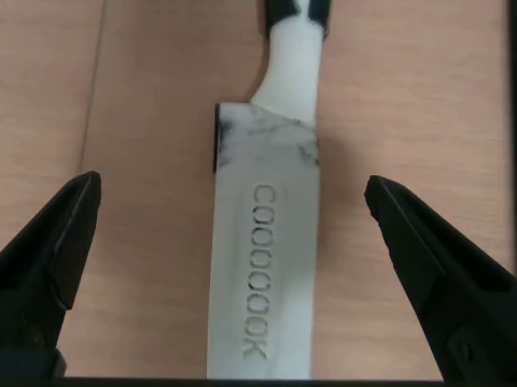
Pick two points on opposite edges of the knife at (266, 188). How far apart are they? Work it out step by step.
Physical size ≈ 4.7 cm
Edges: (215, 186), (318, 191)
Apparent size = √((318 − 215)² + (191 − 186)²) = 103 px
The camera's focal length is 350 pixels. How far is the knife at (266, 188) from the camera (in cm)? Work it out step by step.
Depth = focal length × physical size ÷ apparent size = 350 × 4.7 ÷ 103 = 16.0 cm
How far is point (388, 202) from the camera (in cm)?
11.3
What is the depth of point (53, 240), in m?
0.089
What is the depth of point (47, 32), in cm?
19.1
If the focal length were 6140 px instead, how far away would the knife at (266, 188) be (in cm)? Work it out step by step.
Depth = focal length × physical size ÷ apparent size = 6140 × 4.7 ÷ 103 = 280.2 cm
